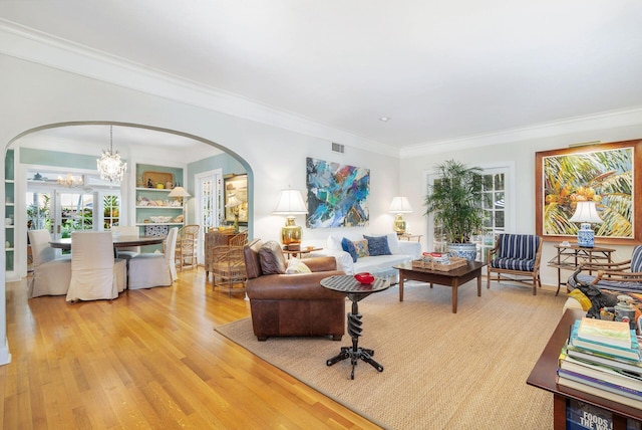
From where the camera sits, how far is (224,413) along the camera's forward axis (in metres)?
1.83

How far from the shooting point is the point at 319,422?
1.76 meters

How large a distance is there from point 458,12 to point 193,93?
2.90 metres

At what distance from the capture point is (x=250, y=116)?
419cm

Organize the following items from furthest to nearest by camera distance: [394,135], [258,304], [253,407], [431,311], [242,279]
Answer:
[394,135], [242,279], [431,311], [258,304], [253,407]

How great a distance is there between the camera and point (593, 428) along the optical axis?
116 centimetres

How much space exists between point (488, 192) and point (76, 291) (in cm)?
694

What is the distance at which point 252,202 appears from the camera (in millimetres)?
4258

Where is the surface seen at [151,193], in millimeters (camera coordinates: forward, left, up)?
(7121, 4015, 512)

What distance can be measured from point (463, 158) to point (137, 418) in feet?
20.6

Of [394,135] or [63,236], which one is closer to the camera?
[394,135]

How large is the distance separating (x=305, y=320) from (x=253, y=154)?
246 centimetres

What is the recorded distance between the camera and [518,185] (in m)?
5.43

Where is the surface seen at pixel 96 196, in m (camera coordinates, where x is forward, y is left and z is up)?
(7.09, 5.30, 0.44)

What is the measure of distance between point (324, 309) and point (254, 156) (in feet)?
8.02

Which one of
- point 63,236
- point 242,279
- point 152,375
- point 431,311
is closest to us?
point 152,375

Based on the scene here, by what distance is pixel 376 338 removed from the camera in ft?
9.55

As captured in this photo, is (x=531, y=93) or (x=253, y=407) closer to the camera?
(x=253, y=407)

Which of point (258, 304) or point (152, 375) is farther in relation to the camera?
point (258, 304)

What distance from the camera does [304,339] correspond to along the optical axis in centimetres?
291

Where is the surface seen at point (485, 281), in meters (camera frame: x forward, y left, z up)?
(5.54, -3.03, -1.23)

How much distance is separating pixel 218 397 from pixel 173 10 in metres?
2.81

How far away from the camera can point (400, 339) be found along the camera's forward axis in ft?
9.48
